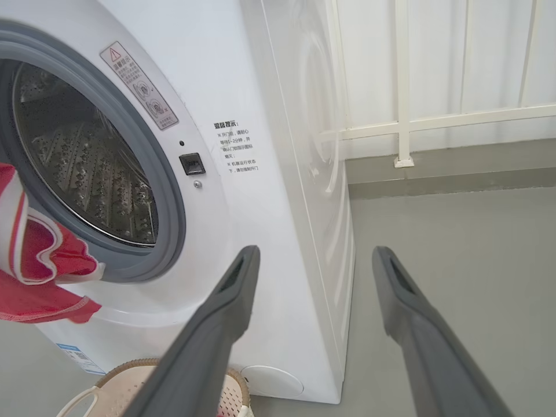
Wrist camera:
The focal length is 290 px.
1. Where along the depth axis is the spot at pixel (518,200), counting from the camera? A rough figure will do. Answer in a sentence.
The spot at pixel (518,200) lies at roughly 0.91 meters from the camera.
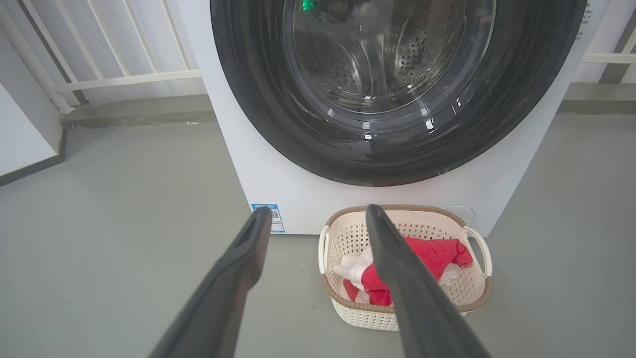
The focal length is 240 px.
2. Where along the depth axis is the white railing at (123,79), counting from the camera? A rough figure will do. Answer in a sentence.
The white railing at (123,79) lies at roughly 1.32 meters from the camera.
